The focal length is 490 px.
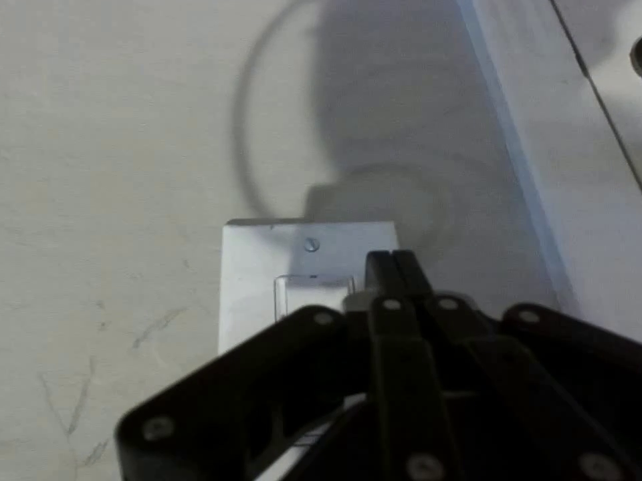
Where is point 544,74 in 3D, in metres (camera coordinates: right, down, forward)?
(0.128, -0.096, 0.287)

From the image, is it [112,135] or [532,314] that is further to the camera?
[112,135]

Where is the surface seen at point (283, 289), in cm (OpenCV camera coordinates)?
(-1.6, 2.1, 20.8)

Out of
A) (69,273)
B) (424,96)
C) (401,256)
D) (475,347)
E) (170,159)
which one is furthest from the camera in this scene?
(424,96)

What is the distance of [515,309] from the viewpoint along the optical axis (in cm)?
12.7

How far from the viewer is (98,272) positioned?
0.21 metres

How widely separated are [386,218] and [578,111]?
0.14 m

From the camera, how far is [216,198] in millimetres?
233

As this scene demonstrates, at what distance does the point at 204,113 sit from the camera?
25.8 cm

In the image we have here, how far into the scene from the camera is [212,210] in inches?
9.07

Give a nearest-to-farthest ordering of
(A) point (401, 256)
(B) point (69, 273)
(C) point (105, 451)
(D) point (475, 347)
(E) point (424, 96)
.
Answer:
(C) point (105, 451) → (D) point (475, 347) → (A) point (401, 256) → (B) point (69, 273) → (E) point (424, 96)

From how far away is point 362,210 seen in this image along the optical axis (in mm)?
237

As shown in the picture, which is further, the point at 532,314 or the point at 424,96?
the point at 424,96

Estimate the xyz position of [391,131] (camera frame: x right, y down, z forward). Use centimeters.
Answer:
(3.7, -5.8, 26.2)

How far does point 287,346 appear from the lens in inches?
4.28

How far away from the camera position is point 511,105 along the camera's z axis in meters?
0.27

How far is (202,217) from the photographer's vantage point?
0.23m

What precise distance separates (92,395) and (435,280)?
0.488 feet

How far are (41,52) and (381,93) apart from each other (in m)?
0.19

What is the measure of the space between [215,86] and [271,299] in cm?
13.1

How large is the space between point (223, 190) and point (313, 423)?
144 mm

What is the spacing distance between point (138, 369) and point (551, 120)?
241mm

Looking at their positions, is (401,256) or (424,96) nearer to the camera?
(401,256)
